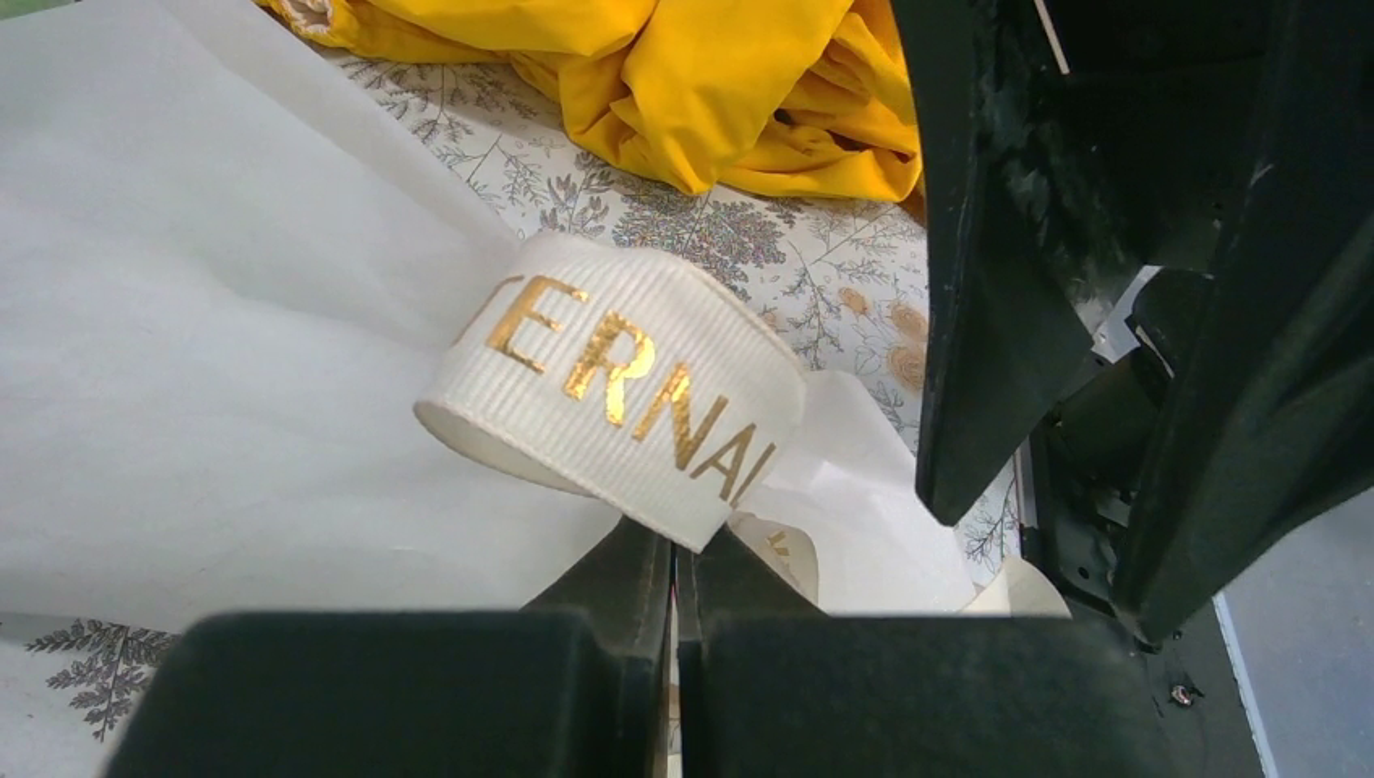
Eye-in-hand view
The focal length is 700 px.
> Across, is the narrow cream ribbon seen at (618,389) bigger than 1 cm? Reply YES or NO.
YES
